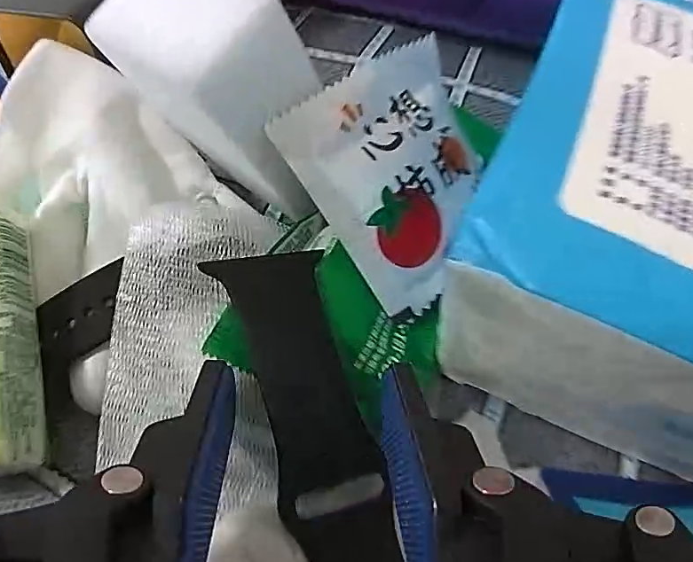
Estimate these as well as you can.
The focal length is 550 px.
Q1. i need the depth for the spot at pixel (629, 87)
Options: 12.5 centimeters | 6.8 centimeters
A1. 12.5 centimeters

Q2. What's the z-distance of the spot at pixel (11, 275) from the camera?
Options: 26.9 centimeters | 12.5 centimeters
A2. 12.5 centimeters

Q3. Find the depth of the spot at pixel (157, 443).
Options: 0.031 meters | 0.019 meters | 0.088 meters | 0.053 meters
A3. 0.088 meters

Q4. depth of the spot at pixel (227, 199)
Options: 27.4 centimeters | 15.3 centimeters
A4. 15.3 centimeters

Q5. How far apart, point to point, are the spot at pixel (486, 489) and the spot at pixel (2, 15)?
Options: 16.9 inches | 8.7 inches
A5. 8.7 inches

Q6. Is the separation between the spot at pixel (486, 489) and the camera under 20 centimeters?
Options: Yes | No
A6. Yes

